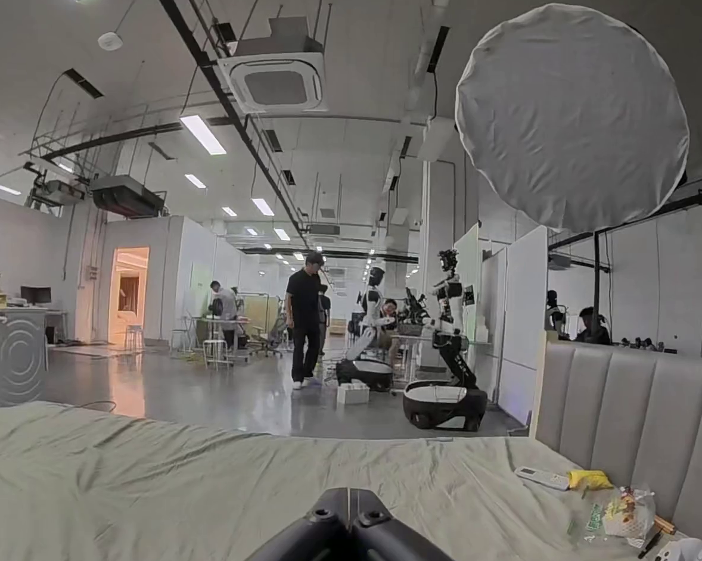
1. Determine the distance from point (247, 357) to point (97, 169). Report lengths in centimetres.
538.1 centimetres
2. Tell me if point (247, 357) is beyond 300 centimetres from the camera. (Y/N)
Y
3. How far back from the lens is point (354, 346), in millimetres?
4178 millimetres
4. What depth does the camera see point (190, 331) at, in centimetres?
648.7 centimetres
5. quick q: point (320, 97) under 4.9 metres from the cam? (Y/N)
Y
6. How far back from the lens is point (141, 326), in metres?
6.149 metres
